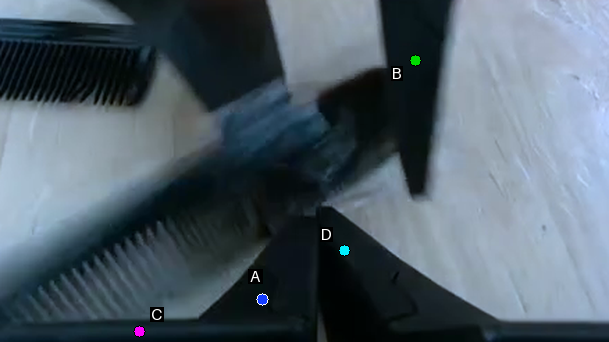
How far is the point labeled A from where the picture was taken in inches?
The distance from the camera to the point labeled A is 2.5 in.
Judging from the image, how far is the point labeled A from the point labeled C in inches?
The actual distance between the point labeled A and the point labeled C is close to 1.2 in.
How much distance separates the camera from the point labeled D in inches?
Along the camera's viewing axis, the point labeled D is 3.3 in out.
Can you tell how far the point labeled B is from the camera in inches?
Looking through the camera, the point labeled B is about 3.9 in away.
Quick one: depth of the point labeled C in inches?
From the viewpoint of this photo, the point labeled C is 1.4 in away.
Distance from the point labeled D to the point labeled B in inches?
Taking depth into account, the point labeled B and the point labeled D are 1.8 in apart.
